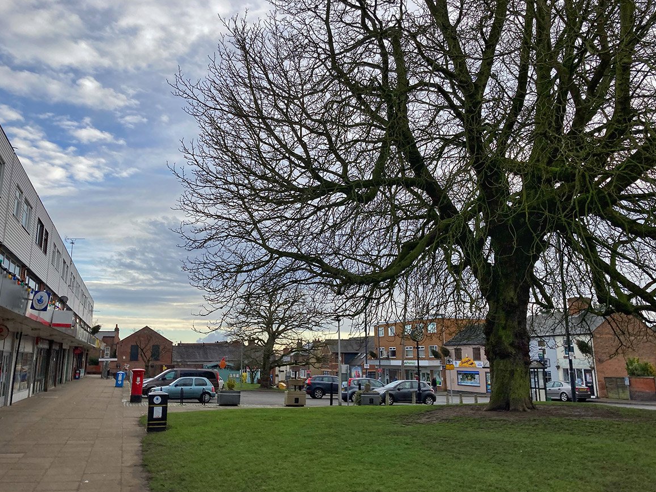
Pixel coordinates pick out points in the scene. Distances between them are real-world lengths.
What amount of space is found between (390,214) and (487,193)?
226 centimetres

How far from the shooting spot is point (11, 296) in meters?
16.5

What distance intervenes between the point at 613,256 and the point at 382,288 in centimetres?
487

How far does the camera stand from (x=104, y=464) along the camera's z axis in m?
10.1

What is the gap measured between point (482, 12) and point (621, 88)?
3334 millimetres

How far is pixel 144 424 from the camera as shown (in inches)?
638

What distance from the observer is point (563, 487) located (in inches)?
274

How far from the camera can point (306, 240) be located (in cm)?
1251

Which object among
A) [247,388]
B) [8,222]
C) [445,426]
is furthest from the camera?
[247,388]

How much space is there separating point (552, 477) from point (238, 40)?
1077cm

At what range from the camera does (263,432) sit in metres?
12.6

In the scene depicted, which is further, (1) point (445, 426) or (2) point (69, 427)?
(2) point (69, 427)

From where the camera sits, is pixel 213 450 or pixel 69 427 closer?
pixel 213 450

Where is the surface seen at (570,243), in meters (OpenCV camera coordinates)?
(5.04, -0.06, 11.11)

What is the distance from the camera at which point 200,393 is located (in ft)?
98.0

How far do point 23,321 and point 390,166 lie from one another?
16620 mm

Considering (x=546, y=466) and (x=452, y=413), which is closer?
(x=546, y=466)

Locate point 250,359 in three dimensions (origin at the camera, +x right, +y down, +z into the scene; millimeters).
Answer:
(-8112, 11935, 56270)

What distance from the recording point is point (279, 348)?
51.8m

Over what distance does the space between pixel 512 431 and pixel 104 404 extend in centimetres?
1997

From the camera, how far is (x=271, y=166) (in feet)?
39.7

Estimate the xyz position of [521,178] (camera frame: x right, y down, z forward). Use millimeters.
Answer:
(3905, -1366, 10794)

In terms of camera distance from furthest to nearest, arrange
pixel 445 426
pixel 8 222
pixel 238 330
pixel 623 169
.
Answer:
pixel 238 330 → pixel 8 222 → pixel 445 426 → pixel 623 169
